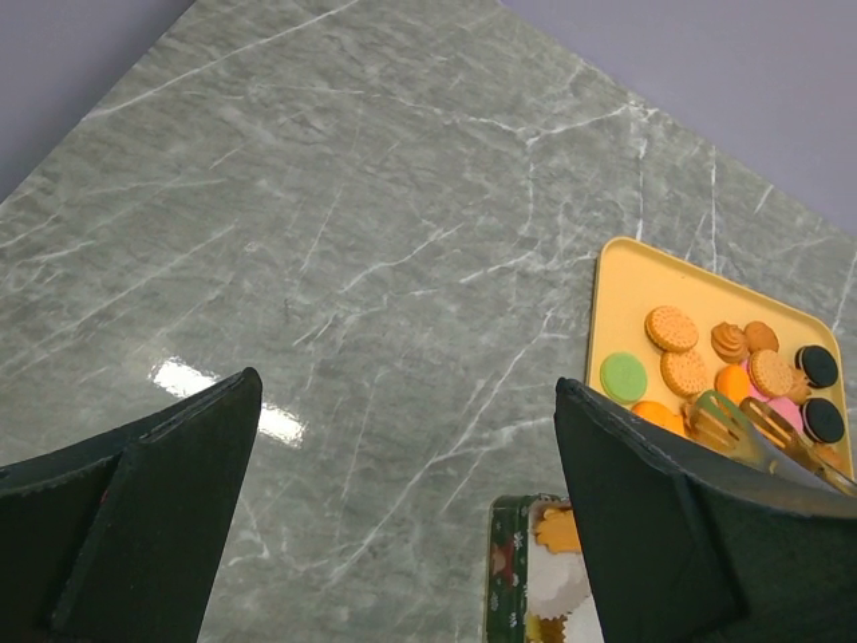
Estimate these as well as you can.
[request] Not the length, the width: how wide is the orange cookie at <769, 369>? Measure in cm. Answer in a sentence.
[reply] To fit around the orange cookie at <769, 369>, the fingers should spread 4.9 cm.
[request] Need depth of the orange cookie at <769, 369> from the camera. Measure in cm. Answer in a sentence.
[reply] From the viewpoint of this photo, the orange cookie at <769, 369> is 50.9 cm away.
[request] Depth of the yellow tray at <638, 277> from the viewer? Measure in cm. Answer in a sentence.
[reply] From the lens, the yellow tray at <638, 277> is about 51.3 cm away.
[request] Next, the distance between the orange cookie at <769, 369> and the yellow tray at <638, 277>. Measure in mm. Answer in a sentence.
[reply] Taking depth into account, the orange cookie at <769, 369> and the yellow tray at <638, 277> are 156 mm apart.
